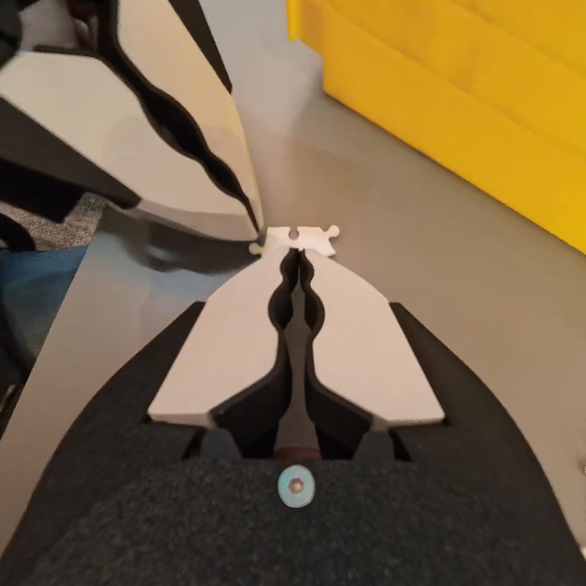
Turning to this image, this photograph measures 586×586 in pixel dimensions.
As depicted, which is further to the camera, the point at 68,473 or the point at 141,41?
the point at 141,41

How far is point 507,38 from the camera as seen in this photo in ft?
0.286

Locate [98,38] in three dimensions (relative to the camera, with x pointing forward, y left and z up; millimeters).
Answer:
(93, 61, 81)

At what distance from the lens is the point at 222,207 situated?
117 millimetres

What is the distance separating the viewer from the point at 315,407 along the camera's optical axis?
7.4 centimetres

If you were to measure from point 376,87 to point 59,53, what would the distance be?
0.404 feet

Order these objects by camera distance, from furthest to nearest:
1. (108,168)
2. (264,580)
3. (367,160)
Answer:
(367,160)
(108,168)
(264,580)

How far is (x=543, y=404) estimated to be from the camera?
5.90 inches

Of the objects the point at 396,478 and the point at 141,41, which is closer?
the point at 396,478

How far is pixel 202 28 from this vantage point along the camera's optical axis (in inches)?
4.08

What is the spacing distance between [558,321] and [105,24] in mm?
226

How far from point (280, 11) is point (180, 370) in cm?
21.4

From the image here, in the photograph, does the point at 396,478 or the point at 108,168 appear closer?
the point at 396,478

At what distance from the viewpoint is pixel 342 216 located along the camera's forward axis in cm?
16.0

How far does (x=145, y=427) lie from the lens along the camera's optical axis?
6.3 cm

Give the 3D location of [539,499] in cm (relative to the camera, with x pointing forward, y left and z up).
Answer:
(5.3, -4.2, -3.5)

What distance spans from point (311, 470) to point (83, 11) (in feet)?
0.485

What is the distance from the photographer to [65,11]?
92 millimetres

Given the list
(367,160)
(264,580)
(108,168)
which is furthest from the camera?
(367,160)

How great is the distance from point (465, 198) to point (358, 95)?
0.080 metres

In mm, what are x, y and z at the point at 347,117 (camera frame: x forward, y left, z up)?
(166, -32, 100)

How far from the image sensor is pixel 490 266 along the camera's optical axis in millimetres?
157

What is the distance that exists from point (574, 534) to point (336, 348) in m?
0.166
